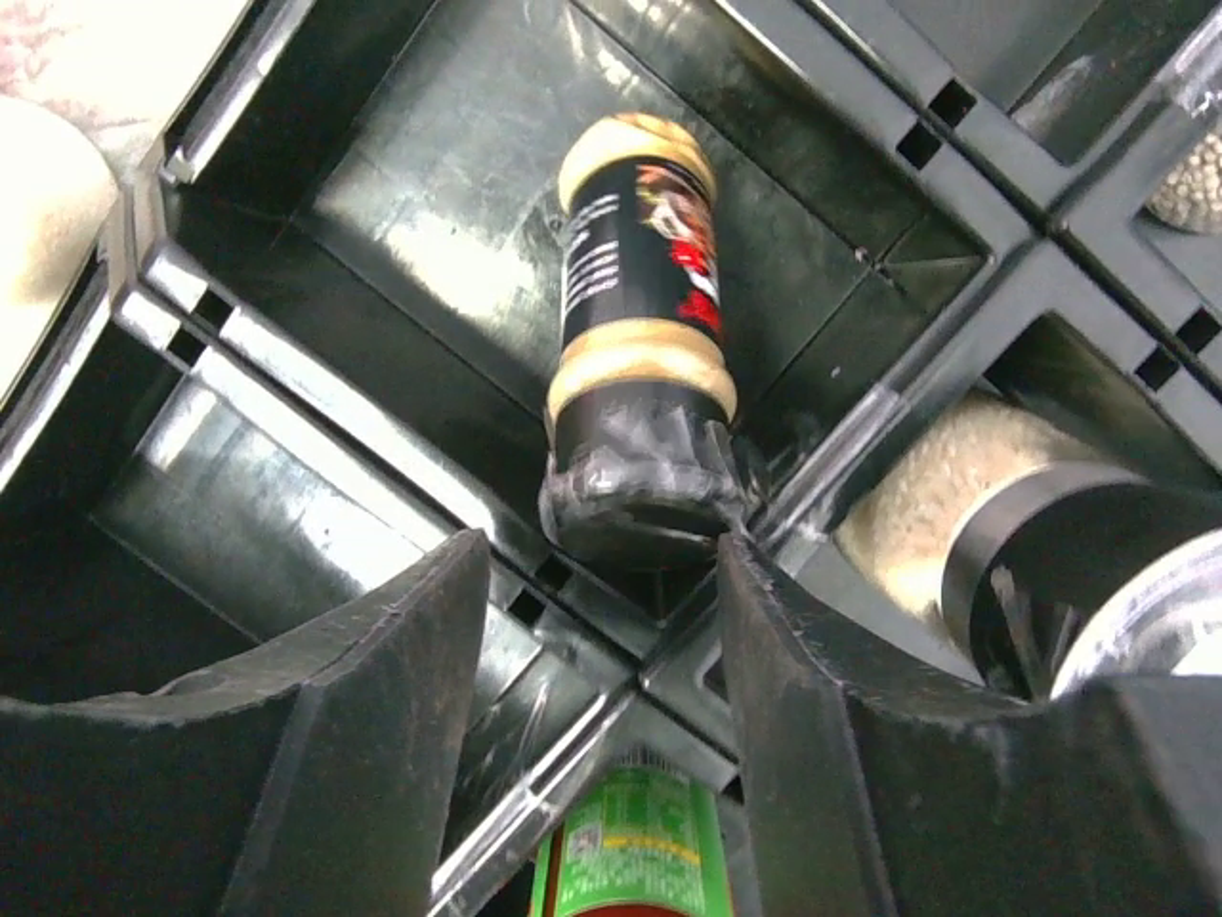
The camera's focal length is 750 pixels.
Please tell me the depth of the black-lidded spice jar at (642,491) as seen from the camera. Tell me briefly.
The estimated depth of the black-lidded spice jar at (642,491) from the camera is 13.6 cm.
Does the black-lidded spice jar at (642,491) fit in 6 cm of space side to side? (Y/N)
Y
